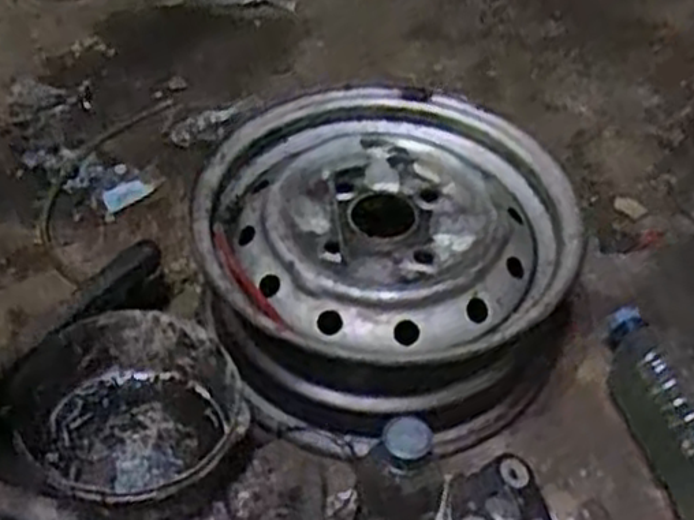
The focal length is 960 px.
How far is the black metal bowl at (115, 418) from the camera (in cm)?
84.1
